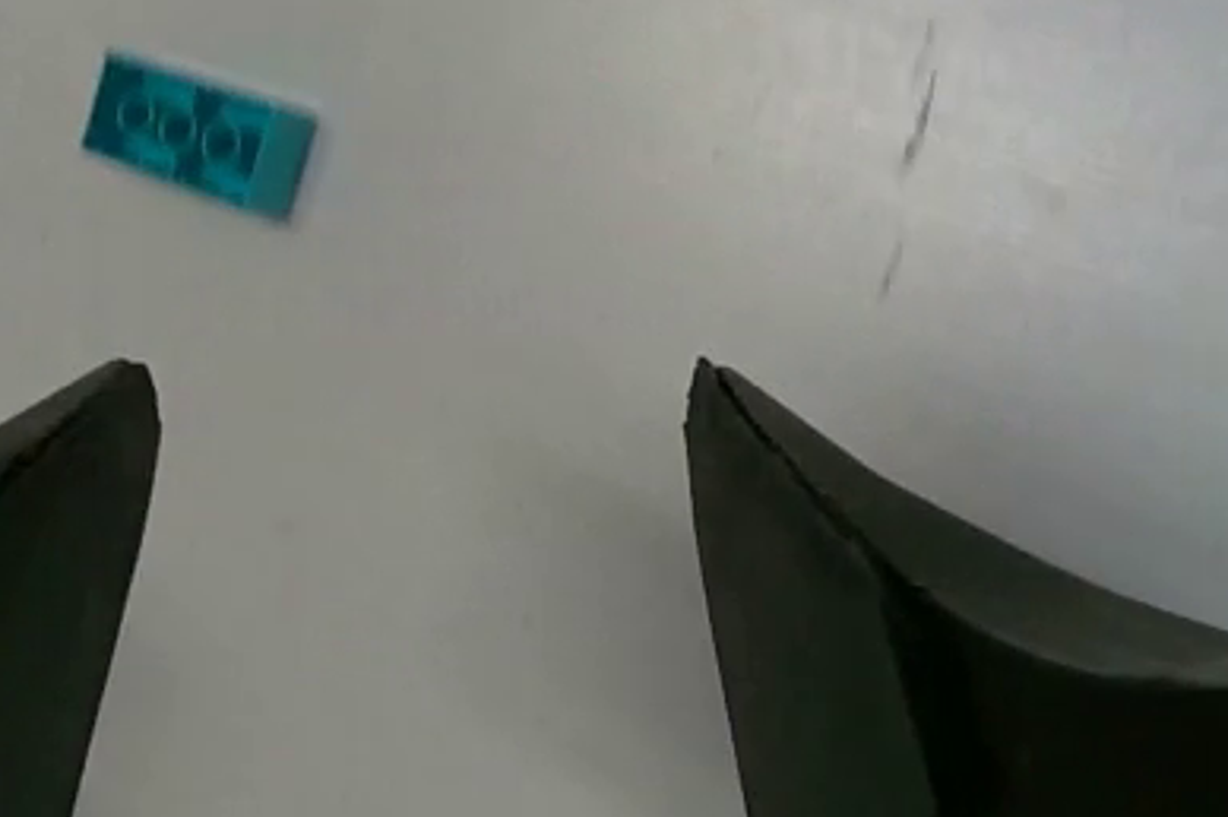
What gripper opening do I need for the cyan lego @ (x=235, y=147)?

Something like 3.1 cm.

